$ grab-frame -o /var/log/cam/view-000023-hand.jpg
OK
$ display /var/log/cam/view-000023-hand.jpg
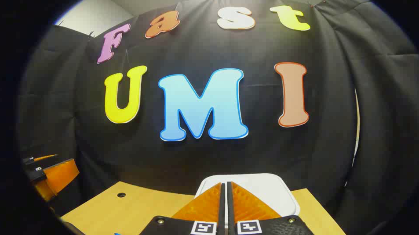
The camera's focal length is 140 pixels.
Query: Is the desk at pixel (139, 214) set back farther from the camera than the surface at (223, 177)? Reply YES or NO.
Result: YES
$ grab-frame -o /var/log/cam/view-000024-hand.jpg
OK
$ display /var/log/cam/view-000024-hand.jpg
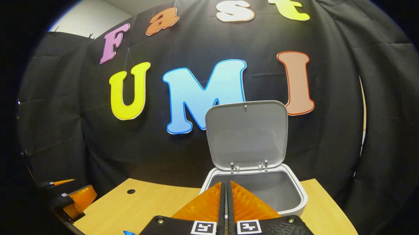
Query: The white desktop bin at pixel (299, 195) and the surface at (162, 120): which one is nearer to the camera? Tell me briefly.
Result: The white desktop bin at pixel (299, 195), by the look of it.
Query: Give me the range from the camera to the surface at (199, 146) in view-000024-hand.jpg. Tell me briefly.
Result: Approximately 56.9 centimetres.
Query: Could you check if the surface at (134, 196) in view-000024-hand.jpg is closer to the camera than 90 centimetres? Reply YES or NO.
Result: YES
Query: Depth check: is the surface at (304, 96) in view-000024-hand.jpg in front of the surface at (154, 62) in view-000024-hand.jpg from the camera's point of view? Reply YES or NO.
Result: YES
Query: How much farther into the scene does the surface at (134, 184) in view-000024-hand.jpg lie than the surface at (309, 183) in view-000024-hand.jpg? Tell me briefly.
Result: It's 19.2 centimetres farther away.
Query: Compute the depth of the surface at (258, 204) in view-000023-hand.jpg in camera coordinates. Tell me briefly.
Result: I'd estimate 8.6 centimetres.
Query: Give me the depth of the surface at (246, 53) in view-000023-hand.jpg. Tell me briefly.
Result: I'd say 51.1 centimetres.
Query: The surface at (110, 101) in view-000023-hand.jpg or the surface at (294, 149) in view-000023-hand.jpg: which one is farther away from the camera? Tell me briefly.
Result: It would be the surface at (110, 101) in view-000023-hand.jpg.
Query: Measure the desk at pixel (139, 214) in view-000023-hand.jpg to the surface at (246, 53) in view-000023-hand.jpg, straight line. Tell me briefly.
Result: Around 91.7 centimetres, point to point.
